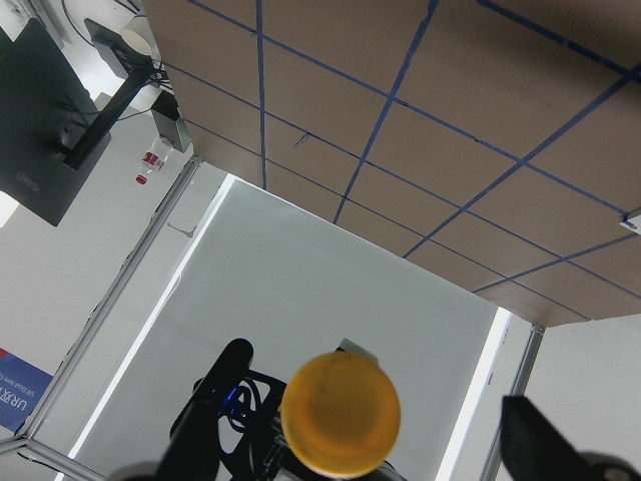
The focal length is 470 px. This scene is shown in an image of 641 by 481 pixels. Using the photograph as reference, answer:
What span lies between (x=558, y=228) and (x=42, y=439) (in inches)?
57.68

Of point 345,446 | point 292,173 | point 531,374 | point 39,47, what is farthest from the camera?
point 531,374

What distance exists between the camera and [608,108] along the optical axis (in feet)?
1.926

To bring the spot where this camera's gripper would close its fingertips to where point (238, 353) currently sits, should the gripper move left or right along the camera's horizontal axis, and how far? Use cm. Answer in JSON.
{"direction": "left", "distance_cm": 7.7}

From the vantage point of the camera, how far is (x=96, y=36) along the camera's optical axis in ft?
3.810

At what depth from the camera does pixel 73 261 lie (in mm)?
2556

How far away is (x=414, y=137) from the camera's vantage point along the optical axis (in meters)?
0.837

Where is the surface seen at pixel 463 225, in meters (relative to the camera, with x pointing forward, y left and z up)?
(1.067, -0.322, 0.033)

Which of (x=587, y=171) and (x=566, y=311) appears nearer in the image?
(x=587, y=171)

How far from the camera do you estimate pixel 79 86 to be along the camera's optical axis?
113.9 centimetres

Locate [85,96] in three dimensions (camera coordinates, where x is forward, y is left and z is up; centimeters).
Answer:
(117.7, 60.0, 36.4)

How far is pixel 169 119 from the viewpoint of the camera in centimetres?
131.3

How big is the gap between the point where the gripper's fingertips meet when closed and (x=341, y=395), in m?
0.046

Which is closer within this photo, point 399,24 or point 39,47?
point 399,24

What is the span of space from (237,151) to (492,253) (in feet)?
2.327

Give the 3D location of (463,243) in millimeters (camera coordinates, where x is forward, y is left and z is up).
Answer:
(1153, -348, -6)

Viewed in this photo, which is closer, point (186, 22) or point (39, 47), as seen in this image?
point (186, 22)

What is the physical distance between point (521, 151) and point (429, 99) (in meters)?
0.170

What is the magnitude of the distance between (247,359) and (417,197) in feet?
2.490

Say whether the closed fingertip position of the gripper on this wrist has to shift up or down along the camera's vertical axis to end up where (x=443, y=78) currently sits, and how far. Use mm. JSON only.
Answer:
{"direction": "up", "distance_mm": 290}

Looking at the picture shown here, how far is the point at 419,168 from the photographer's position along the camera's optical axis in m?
0.925

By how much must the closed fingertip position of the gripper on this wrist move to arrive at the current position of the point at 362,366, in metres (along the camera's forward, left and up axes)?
(0.055, -0.006, 0.000)

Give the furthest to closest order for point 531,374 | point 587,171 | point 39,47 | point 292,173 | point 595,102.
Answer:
point 531,374 > point 292,173 > point 39,47 > point 587,171 > point 595,102

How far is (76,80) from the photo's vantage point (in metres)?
1.119

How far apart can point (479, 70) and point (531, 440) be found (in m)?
0.596

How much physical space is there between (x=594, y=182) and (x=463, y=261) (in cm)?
54.9

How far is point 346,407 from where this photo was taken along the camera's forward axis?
0.200 m
